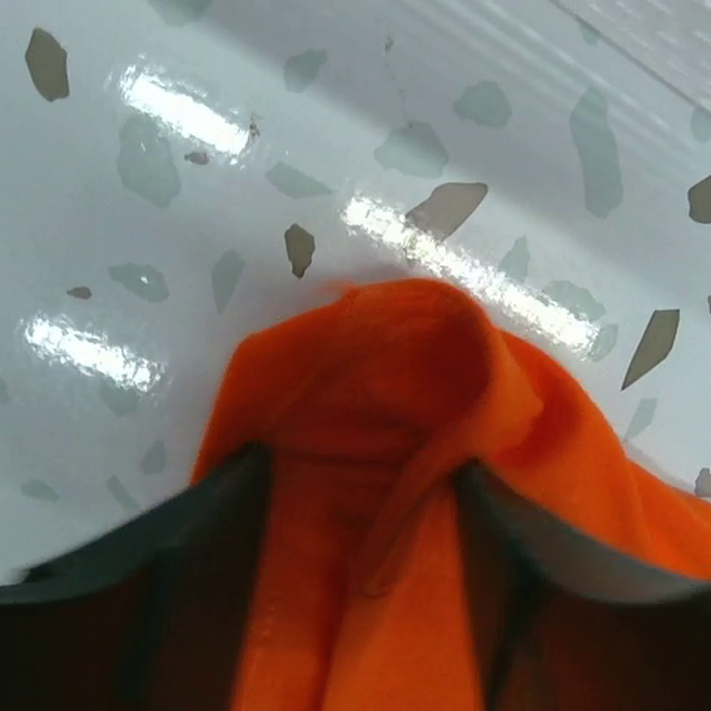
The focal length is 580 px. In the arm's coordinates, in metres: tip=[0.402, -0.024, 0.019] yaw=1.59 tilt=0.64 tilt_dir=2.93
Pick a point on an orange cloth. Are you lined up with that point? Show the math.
Orange cloth: at (389, 385)
Where the gripper would land if it went straight down: (359, 455)
Offset right in the picture ≈ 0.006 m
Offset up in the picture ≈ 0.020 m
Picture right, in the arm's axes = (cos(yaw), sin(yaw)) = (cos(1.59), sin(1.59)) = (-0.019, 1.000)
Picture up, in the arm's axes = (-sin(yaw), cos(yaw)) = (-1.000, -0.019)
Move = offset right * picture right + offset up * picture up = 0.006 * (-0.019, 1.000) + 0.020 * (-1.000, -0.019) = (-0.020, 0.006) m
New position = tip + move = (0.402, -0.024) + (-0.020, 0.006) = (0.382, -0.018) m
Distance to move = sqrt((-0.020)^2 + 0.006^2) = 0.021 m
Lined up (within 0.02 m)? 0.021 >= 0.02, so no
